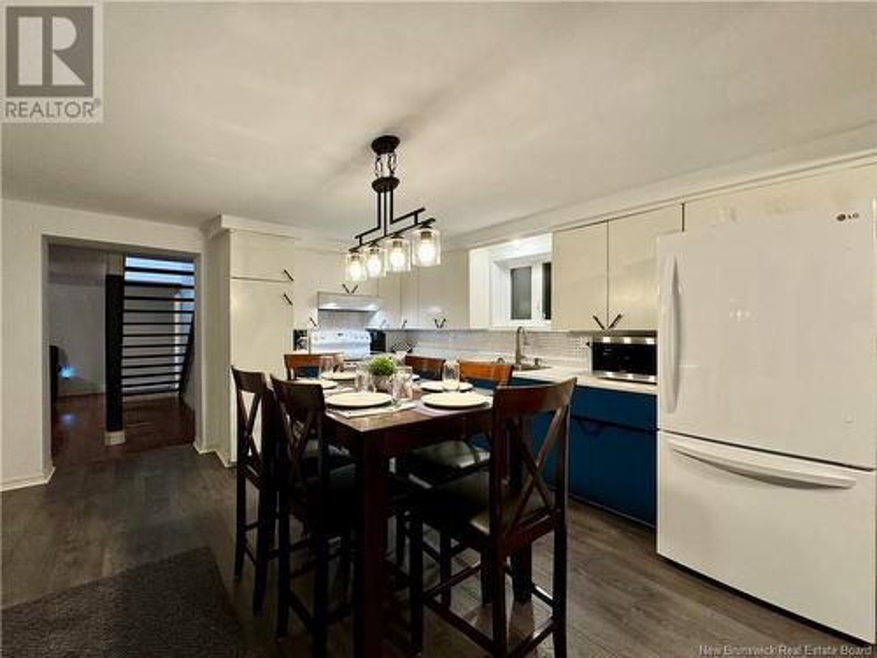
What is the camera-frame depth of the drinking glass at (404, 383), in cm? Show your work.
Opposite edges: (403, 365), (402, 400)
True span across the view ≈ 16.5 cm
Span in pixels = √((403 − 402)² + (400 − 365)²) = 35 px
Focal length ≈ 380 px
Distance from the camera = focal length × true span / span in pixels = 380 × 16.5 / 35 = 179.1 cm
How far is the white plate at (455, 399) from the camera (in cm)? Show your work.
Opposite edges: (421, 400), (489, 400)
True span across the view ≈ 28.4 cm
Span in pixels = 489 − 421 = 68 px
Distance from the camera = focal length × true span / span in pixels = 380 × 28.4 / 68 = 158.7 cm
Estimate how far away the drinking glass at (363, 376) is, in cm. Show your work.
Opposite edges: (363, 361), (363, 391)
True span across the view ≈ 14.7 cm
Span in pixels = 391 − 361 = 30 px
Distance from the camera = focal length × true span / span in pixels = 380 × 14.7 / 30 = 186.2 cm
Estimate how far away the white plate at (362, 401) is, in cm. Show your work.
Opposite edges: (325, 401), (392, 399)
True span across the view ≈ 27.7 cm
Span in pixels = √((392 − 325)² + (401 − 399)²) = 67 px
Distance from the camera = focal length × true span / span in pixels = 380 × 27.7 / 67 = 157.1 cm
